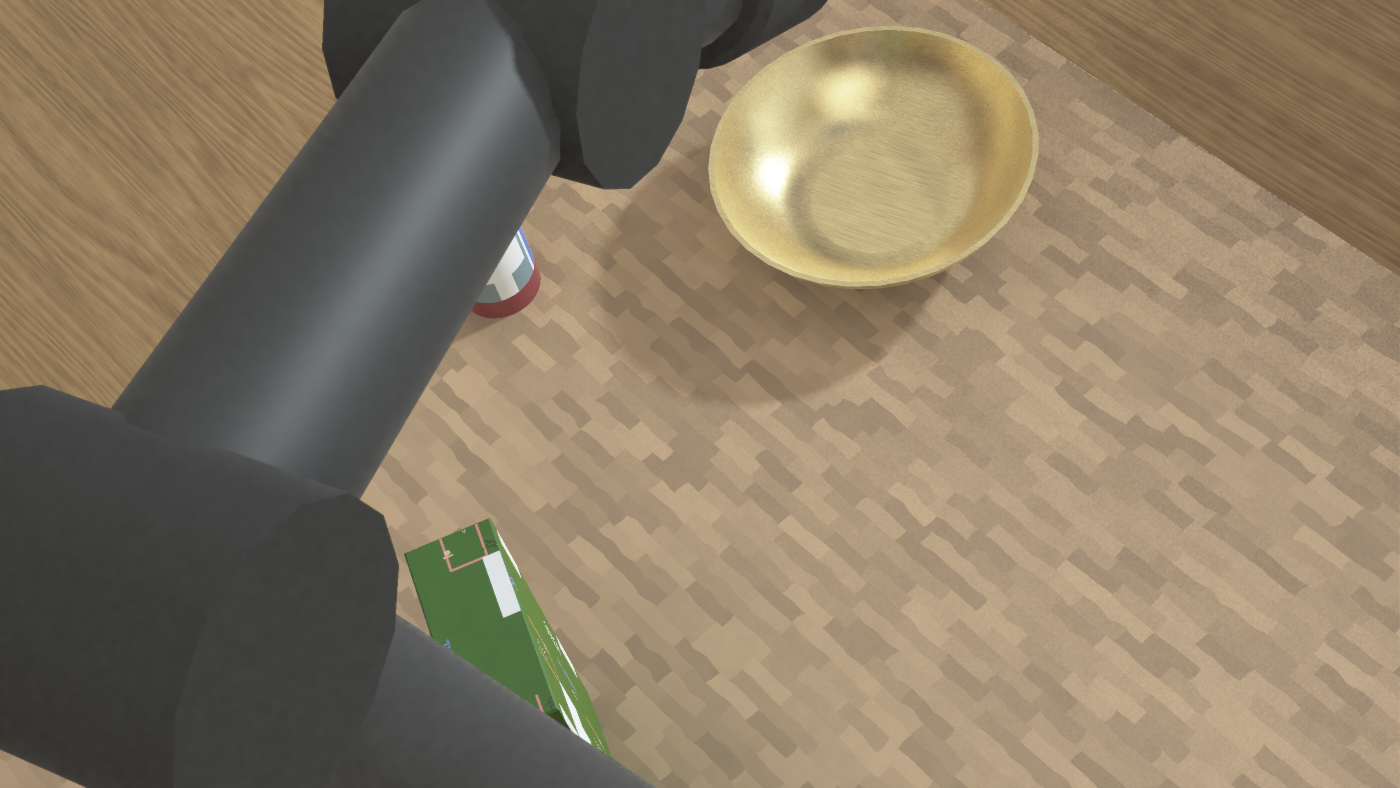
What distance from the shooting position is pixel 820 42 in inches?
43.37

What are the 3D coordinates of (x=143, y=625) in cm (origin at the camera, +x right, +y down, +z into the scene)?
(-9.6, 4.0, 34.4)

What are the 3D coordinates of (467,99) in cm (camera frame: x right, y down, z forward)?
(-5.4, -6.8, 45.9)

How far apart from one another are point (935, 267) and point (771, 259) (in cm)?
8.6

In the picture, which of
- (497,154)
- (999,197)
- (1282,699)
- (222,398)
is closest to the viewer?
(222,398)

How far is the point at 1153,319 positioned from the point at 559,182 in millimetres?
345

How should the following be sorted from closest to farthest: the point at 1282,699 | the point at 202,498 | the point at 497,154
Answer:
the point at 202,498
the point at 497,154
the point at 1282,699

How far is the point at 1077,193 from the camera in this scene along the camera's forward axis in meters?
1.07

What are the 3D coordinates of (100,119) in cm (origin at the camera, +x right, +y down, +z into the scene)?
(-67.5, -30.9, 224.4)

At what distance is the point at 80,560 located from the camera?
35.2cm

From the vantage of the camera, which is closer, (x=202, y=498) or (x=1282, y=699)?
(x=202, y=498)

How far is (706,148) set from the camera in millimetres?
1133

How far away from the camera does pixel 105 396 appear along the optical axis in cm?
203.1

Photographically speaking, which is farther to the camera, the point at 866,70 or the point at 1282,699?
the point at 866,70

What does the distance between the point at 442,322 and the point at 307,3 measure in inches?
76.29

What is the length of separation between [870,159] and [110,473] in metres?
0.78

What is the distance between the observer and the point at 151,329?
2.07 meters

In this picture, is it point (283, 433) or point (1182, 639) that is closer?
point (283, 433)

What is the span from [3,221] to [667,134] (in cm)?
182.6

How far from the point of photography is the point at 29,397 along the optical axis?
0.39 metres

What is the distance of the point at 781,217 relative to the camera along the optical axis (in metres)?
1.09

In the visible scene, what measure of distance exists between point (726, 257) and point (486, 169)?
640 millimetres

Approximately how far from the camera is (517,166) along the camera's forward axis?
465 mm
